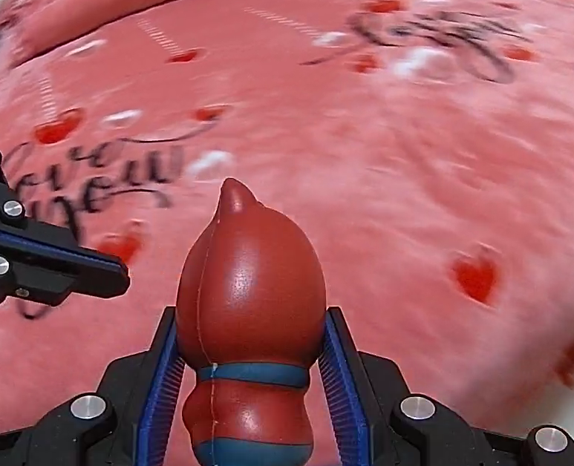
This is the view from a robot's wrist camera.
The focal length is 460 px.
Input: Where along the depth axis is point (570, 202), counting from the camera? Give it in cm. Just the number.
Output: 36.6
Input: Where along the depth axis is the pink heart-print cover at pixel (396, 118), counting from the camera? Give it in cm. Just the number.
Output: 47.4
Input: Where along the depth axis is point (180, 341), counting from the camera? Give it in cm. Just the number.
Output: 10.9
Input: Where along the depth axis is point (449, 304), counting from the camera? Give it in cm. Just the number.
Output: 32.4
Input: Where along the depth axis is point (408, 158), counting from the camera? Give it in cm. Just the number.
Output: 42.3
